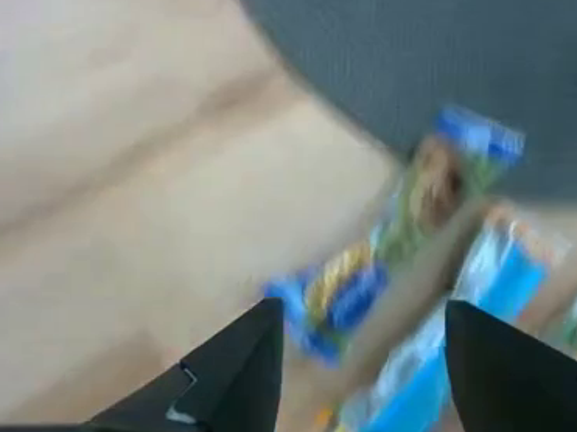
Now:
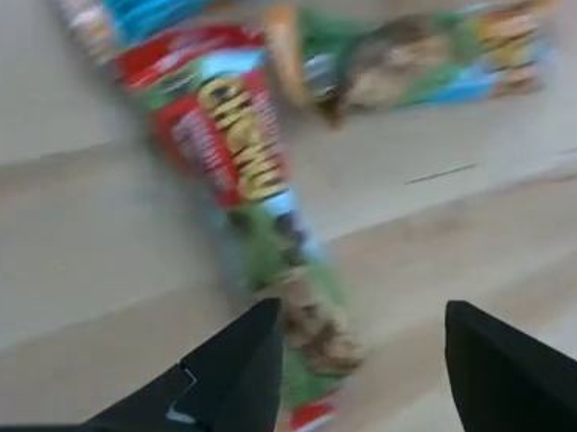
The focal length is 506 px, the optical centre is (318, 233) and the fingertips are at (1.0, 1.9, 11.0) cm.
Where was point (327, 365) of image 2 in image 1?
out of view
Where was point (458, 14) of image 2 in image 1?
[576, 317]
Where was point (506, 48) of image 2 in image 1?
out of view
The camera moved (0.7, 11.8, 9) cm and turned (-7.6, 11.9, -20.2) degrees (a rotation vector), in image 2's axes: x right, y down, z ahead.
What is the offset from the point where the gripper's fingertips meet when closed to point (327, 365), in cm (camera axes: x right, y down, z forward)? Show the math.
Same point in image 1: out of view, so can't triangulate
Depth by eye ≈ 15.7 cm
Right of the camera = (x − centre x) × depth / focal length = (327 − 318) × 15.7 / 506 = 0.3 cm
Down from the camera = (y − centre y) × depth / focal length = (365 − 233) × 15.7 / 506 = 4.1 cm
From the fingertips = (right, down, depth) − fingertips = (0.3, 4.1, 15.7) − (1.0, 1.9, 11.0) = (-0.7, 2.2, 4.7) cm
Between the fingers? no
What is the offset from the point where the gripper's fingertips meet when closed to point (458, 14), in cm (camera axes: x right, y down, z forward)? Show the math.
Same point in image 1: (576, 317)
Lens distortion: small
With the camera's turn undone = (576, 317) rotated by (7.6, -11.9, 20.2) degrees = (424, 305)
Disparity in y = 305 − 14 = 291 px
Pixels from centre = 305 − 233 = 72 px
Depth = (focal length × move down − pixels from centre × move ahead) / disparity = (506 × 11.8 − 72 × 9) / 291 = (5970.8 − 648) / 291 = 5322.8 / 291 = 18.3 cm
Right of the camera = (x − centre x) × depth / focal length = (458 − 318) × 18.3 / 506 = 5.1 cm
Down from the camera = (y − centre y) × depth / focal length = (14 − 233) × 18.3 / 506 = -7.9 cm
From the fingertips = (right, down, depth) − fingertips = (5.1, -7.9, 18.3) − (1.0, 1.9, 11.0) = (4.1, -9.8, 7.3) cm
Between the fingers? no
